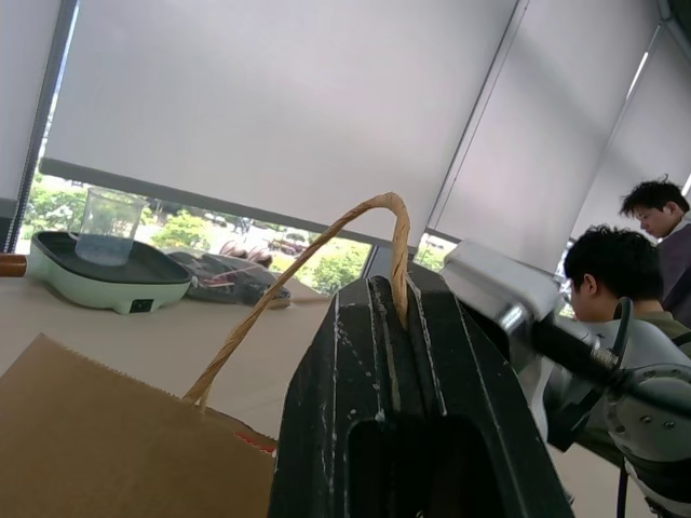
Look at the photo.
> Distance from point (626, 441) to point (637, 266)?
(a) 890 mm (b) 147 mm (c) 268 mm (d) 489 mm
a
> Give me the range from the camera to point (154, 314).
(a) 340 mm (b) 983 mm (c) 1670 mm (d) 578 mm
d
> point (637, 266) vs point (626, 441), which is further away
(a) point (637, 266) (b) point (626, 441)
a
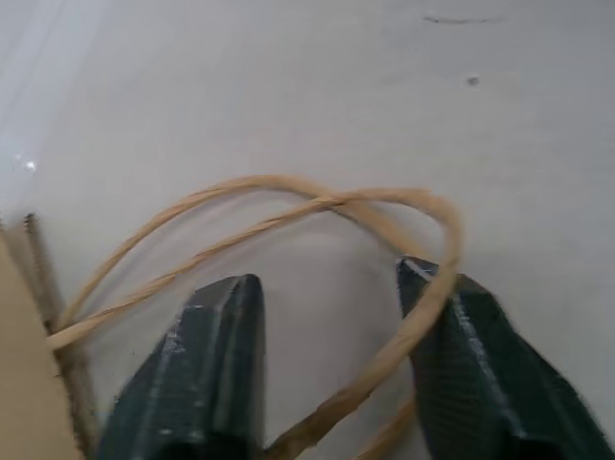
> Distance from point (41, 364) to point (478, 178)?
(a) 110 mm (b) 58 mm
a
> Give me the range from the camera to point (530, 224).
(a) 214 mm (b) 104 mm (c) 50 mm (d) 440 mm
b
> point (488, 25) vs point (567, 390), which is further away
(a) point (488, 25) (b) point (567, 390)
a
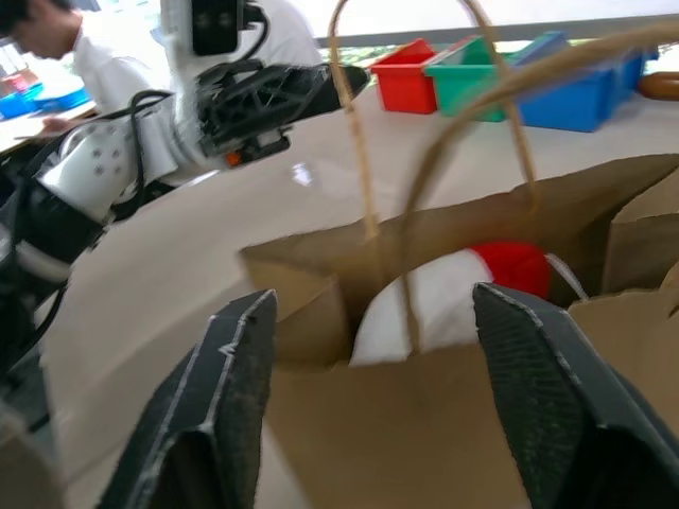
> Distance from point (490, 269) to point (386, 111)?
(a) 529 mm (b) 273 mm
a
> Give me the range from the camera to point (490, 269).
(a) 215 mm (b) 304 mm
a
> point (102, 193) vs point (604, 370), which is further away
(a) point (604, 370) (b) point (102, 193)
b
